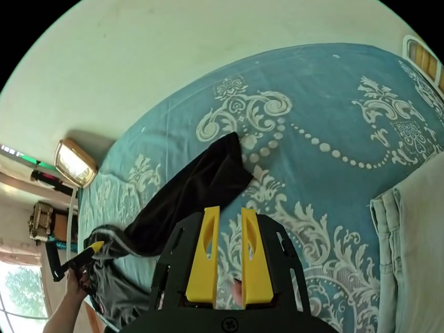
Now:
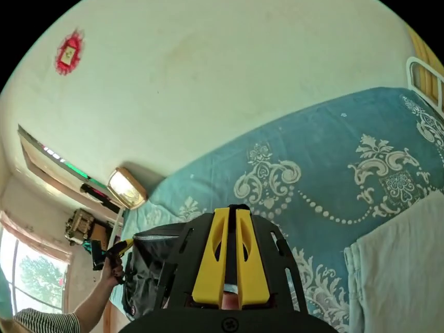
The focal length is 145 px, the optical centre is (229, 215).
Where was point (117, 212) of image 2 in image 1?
[70, 194]
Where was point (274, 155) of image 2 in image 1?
[251, 87]
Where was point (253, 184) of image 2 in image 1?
[223, 122]
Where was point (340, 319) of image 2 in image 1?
[368, 300]
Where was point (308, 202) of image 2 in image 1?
[308, 138]
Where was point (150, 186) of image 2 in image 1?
[99, 155]
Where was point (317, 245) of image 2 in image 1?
[330, 198]
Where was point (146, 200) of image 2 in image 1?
[96, 172]
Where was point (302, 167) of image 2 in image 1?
[292, 98]
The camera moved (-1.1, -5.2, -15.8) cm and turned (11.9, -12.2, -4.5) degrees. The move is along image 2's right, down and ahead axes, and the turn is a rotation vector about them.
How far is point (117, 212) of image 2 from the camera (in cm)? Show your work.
In image 1: (70, 194)
Lens distortion: too large to triangulate
Depth by eye ≈ 133.7 cm
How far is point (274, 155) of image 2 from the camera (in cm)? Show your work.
In image 1: (251, 87)
Lens distortion: too large to triangulate
Depth by eye ≈ 51.5 cm
